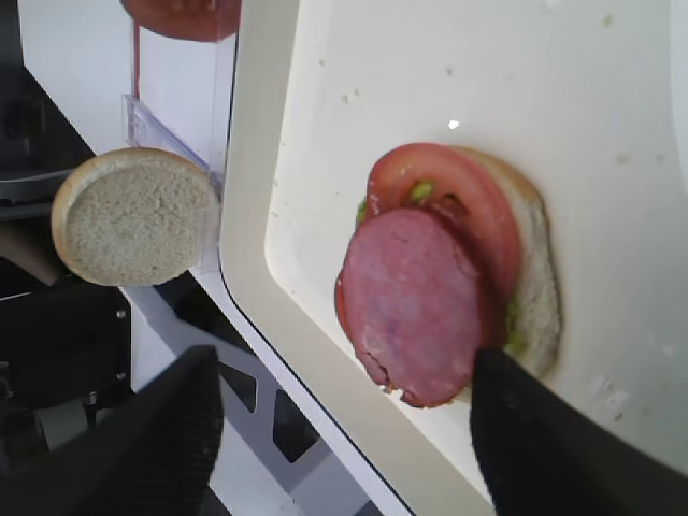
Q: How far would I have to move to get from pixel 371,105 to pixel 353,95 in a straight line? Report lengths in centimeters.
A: 1.2 centimeters
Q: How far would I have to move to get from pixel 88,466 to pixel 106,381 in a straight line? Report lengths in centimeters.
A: 42.8 centimeters
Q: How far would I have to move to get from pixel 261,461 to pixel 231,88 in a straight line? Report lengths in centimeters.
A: 35.2 centimeters
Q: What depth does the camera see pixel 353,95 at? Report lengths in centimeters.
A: 21.6 centimeters
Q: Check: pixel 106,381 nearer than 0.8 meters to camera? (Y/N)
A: Y
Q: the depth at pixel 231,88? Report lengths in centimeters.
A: 24.2 centimeters
